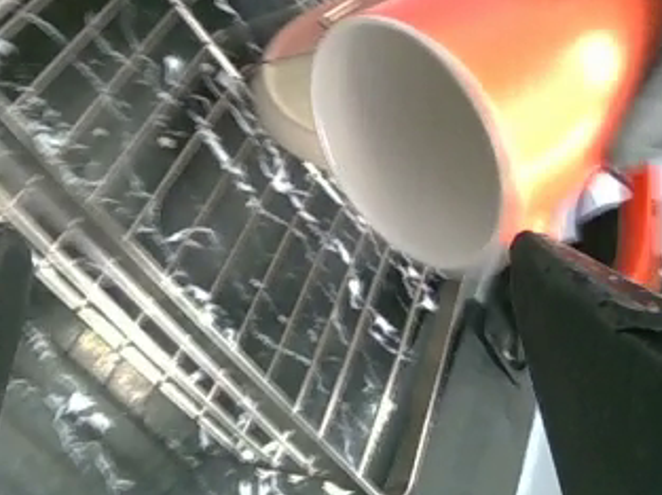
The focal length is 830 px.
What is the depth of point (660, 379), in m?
0.093
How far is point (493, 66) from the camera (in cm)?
22.0
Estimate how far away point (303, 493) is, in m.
0.504
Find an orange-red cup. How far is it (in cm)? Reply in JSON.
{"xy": [529, 87], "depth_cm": 22.2}
